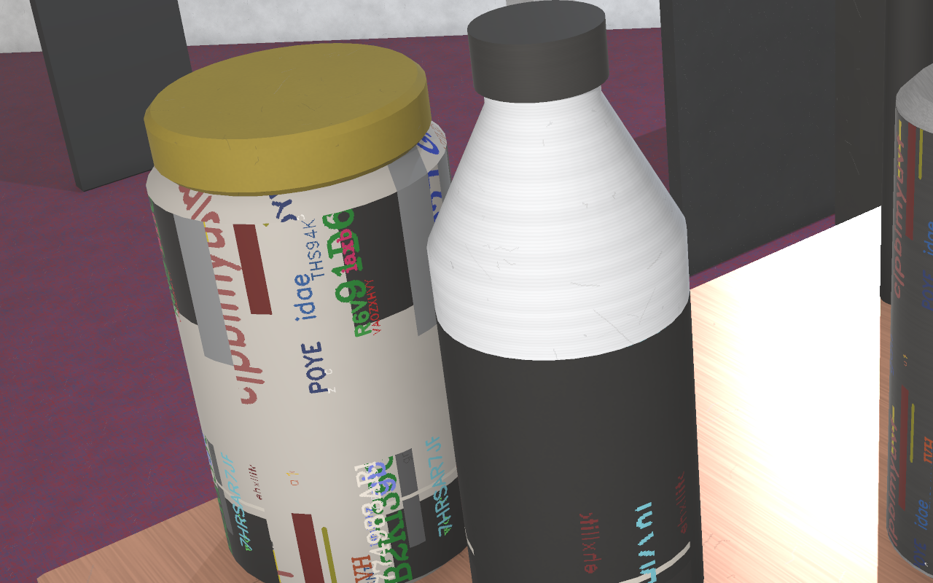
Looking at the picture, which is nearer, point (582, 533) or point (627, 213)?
point (627, 213)

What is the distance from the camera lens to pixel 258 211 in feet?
1.19

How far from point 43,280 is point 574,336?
2.68 meters

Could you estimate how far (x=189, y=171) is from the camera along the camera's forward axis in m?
0.37

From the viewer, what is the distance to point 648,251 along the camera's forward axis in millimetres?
326

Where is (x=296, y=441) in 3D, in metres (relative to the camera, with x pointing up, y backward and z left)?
(-0.039, -0.391, 0.044)

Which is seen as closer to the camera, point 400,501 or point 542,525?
point 542,525

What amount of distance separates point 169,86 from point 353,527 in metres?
0.13

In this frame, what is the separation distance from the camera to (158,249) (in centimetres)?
294.2

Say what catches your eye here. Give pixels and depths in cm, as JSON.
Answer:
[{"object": "bottle", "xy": [565, 321], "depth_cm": 32.4}]

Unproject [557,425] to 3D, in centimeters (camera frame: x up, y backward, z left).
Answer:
(-3.0, -33.6, -2.0)

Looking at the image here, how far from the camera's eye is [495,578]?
0.37 metres

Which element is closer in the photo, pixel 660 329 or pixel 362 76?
pixel 660 329

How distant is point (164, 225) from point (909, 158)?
7.22 inches

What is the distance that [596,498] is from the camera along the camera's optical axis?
34.5 centimetres

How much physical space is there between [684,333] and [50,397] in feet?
7.39

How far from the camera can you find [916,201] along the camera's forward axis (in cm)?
35.4

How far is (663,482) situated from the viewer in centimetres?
35.2
